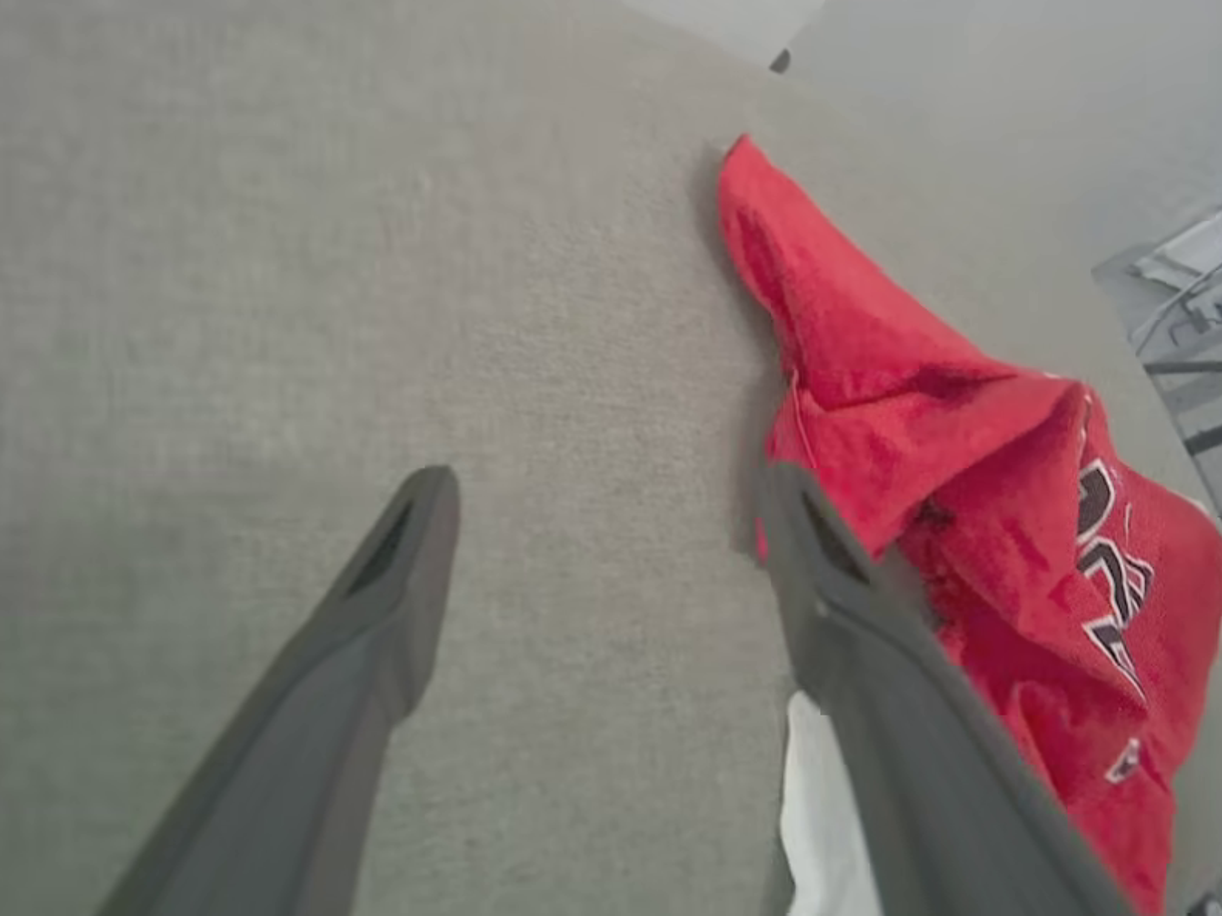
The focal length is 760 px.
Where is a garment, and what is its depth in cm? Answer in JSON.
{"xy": [1072, 561], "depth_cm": 24.7}
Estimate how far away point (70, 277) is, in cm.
18.2
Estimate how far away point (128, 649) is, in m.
0.155
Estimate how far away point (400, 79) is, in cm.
28.1
